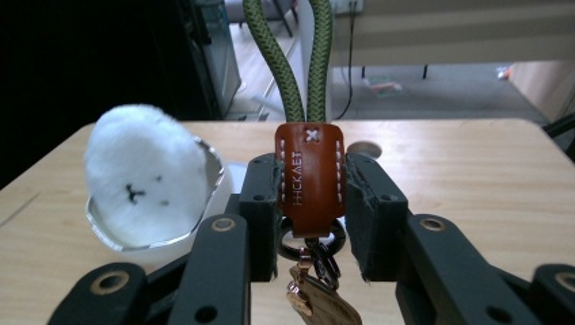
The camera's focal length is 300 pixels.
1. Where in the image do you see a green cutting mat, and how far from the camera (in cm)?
This photo doesn't show any green cutting mat.
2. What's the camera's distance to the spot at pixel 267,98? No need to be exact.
approx. 204 cm
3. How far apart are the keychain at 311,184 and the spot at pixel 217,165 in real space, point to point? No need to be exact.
approx. 21 cm
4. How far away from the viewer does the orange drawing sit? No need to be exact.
I don't see any orange drawing in this image.
